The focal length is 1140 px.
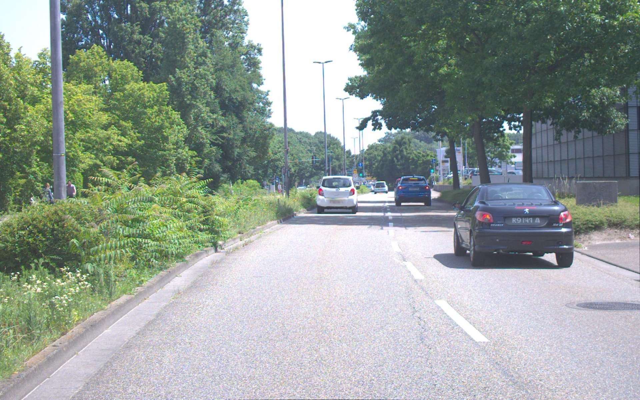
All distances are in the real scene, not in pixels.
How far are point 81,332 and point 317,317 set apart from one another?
3.04 m

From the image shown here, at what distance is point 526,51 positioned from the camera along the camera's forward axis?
35.4 meters

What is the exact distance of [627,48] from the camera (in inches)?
1339

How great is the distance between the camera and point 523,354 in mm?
9812

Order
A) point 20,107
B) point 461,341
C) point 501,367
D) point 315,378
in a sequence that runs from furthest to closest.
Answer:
point 20,107 > point 461,341 > point 501,367 > point 315,378

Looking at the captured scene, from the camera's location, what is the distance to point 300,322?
39.5ft

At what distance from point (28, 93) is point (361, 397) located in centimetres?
4606

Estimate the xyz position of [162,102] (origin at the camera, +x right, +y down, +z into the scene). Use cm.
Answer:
(-1051, -632, 7735)

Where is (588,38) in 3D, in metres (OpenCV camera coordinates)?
(8.22, -4.74, 34.67)

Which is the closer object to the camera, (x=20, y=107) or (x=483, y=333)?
(x=483, y=333)

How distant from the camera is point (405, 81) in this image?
5262 centimetres

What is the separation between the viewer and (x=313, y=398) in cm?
790

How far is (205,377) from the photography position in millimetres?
8642

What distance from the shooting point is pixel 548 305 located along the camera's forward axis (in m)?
13.5

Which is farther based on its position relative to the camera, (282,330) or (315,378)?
(282,330)

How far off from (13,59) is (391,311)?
41.7 m

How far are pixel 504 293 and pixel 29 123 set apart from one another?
39.2 m

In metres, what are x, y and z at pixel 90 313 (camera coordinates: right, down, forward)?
(-2.13, 1.10, 10.69)

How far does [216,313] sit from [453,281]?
495 centimetres

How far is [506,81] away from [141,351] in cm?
2692

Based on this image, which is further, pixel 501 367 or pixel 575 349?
pixel 575 349

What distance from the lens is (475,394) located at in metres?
8.10

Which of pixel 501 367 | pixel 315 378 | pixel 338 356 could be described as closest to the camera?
pixel 315 378
